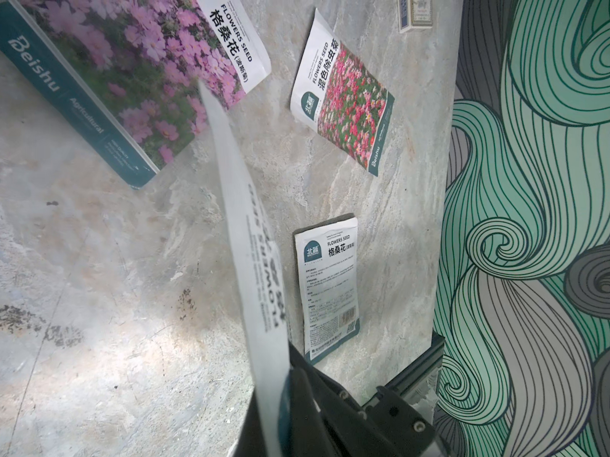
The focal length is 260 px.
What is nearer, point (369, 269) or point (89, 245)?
point (89, 245)

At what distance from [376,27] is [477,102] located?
1.048 ft

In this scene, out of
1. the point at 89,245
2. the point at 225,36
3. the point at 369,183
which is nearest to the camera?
the point at 89,245

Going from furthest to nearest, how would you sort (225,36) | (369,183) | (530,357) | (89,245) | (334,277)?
(530,357) > (369,183) > (334,277) > (225,36) > (89,245)

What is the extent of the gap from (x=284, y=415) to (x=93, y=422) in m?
0.221

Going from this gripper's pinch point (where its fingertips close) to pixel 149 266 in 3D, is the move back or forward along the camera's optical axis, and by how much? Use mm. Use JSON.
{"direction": "forward", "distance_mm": 103}

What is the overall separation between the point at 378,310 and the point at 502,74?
0.467m

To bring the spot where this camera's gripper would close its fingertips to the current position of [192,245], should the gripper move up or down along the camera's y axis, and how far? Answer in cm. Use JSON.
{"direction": "up", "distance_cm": 3.8}

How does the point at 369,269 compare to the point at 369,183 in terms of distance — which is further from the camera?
the point at 369,269

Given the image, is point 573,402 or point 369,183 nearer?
point 369,183

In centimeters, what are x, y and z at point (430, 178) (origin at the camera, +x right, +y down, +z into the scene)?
(22.6, -8.6, 50.0)

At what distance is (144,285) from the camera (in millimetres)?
197

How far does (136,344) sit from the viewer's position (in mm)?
197

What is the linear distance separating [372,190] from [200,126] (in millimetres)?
255

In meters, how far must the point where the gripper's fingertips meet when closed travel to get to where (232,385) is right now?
0.213

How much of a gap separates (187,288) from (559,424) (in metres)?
0.718

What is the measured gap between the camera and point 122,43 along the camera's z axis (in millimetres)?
170

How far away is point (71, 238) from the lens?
6.38 inches

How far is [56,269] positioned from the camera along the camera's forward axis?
15.8 centimetres

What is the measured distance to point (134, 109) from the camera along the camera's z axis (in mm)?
179

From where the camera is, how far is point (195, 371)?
235mm

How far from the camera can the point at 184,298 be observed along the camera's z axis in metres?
0.220

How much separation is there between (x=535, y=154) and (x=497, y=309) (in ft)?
0.951

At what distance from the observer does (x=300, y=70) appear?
0.274m

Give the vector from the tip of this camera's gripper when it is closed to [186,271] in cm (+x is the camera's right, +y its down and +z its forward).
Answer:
(-9.6, -1.6, 12.4)

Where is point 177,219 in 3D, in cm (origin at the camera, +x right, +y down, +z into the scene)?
(-10.9, -0.7, 20.8)

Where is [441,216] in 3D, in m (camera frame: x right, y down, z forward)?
(0.272, -0.022, 0.553)
